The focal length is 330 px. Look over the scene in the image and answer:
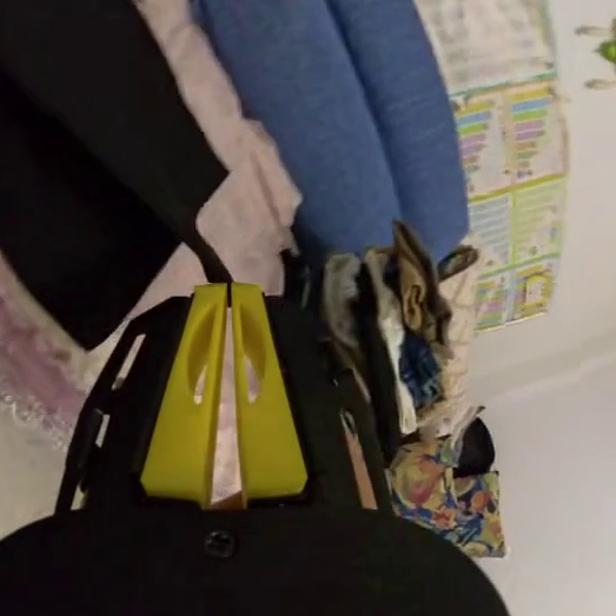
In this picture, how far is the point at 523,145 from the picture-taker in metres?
1.318

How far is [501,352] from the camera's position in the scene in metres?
2.217

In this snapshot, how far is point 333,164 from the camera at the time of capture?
34.23 inches

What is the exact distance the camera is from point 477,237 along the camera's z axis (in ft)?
5.450

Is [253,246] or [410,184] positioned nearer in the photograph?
[253,246]

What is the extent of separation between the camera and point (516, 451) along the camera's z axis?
2.103 metres

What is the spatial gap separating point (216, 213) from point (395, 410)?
0.477 metres

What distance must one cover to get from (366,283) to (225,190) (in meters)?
0.322

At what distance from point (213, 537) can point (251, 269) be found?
592 mm

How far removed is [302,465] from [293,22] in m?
0.935

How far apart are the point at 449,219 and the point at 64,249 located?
121.7 centimetres

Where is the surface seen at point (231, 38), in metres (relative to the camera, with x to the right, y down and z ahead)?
(-0.158, -0.653, 0.629)

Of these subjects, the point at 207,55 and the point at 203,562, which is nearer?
the point at 203,562

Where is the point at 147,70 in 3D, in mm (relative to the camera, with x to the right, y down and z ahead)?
(-208, -331, 350)

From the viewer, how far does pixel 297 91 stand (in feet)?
2.413

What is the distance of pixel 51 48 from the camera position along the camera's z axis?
19.6cm

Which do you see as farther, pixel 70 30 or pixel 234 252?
pixel 234 252

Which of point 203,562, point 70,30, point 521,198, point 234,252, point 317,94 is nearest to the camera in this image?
point 203,562

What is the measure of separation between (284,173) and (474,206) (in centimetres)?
116.6

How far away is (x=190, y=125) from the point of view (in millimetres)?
448

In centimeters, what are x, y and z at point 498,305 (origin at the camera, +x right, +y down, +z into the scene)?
(123.1, -0.6, 197.8)

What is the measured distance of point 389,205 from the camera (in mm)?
1026

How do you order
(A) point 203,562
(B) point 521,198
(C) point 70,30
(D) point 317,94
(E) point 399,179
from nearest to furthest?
(A) point 203,562
(C) point 70,30
(D) point 317,94
(E) point 399,179
(B) point 521,198
